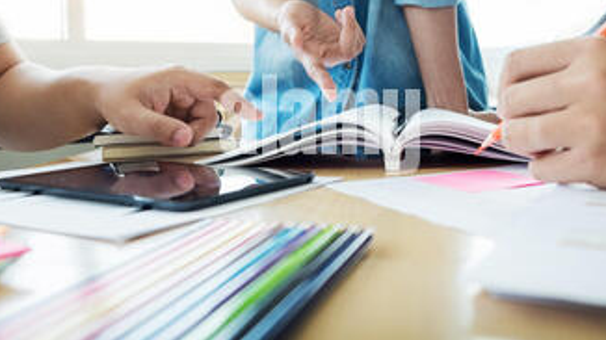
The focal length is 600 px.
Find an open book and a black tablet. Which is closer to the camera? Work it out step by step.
Open book: at (372, 138), depth ≈ 53.9 cm
Black tablet: at (158, 184), depth ≈ 43.1 cm
Depths: 43.1 < 53.9
Closer: black tablet
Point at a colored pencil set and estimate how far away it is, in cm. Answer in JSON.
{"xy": [166, 316], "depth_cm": 20.7}
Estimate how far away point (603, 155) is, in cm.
38.9
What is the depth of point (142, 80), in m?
0.618
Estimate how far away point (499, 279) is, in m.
0.239
